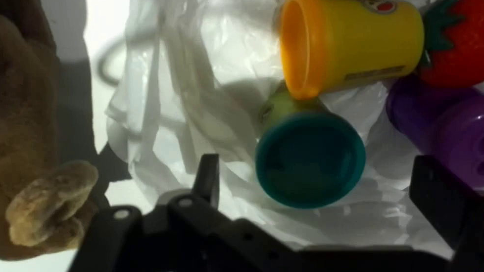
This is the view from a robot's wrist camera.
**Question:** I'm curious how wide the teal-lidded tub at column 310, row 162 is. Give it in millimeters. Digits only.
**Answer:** 50

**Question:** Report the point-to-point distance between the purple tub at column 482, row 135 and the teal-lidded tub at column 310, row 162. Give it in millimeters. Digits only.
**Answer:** 76

